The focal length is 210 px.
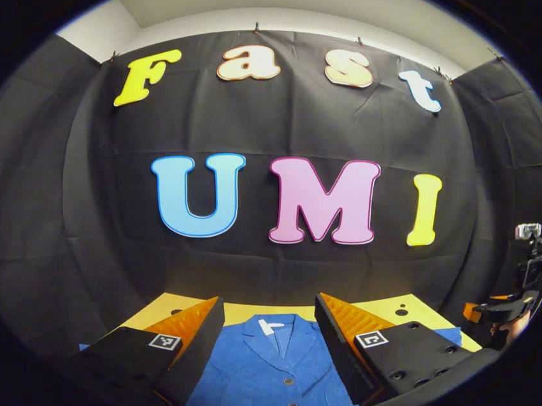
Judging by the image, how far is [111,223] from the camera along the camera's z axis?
0.689 meters

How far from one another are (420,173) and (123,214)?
122.2cm

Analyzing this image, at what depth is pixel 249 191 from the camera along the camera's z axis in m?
0.667

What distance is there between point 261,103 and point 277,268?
673 mm

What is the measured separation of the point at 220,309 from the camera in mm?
131

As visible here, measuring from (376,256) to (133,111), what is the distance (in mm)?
1177

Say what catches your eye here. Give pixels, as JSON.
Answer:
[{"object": "table", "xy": [369, 308]}, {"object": "blue jacket", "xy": [273, 370]}]

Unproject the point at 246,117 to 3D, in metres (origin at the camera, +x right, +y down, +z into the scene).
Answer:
(-0.085, -0.341, 0.653)

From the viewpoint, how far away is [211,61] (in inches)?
24.57

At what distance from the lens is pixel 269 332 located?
0.546 m

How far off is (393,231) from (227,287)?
0.677m

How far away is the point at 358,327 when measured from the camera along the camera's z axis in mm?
84

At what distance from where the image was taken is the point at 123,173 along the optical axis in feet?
2.188

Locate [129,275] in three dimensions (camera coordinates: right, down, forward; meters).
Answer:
(-0.673, 0.390, 0.742)

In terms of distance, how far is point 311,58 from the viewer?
62.8 cm
